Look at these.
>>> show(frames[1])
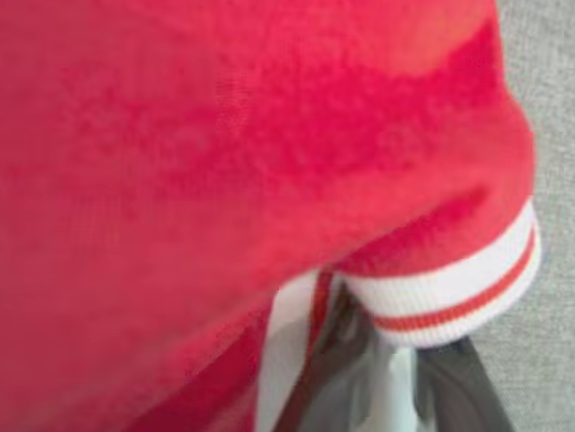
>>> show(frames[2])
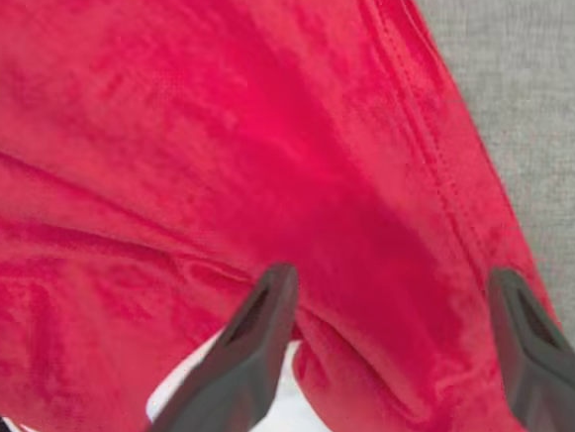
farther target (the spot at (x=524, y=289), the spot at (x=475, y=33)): The spot at (x=475, y=33).
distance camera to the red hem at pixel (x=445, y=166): 133mm.
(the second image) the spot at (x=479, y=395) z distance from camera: 144mm.
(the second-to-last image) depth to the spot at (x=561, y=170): 111mm.
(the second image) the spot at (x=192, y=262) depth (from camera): 159mm.
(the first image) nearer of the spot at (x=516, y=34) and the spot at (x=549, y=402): The spot at (x=516, y=34).
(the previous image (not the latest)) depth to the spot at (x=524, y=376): 122mm.
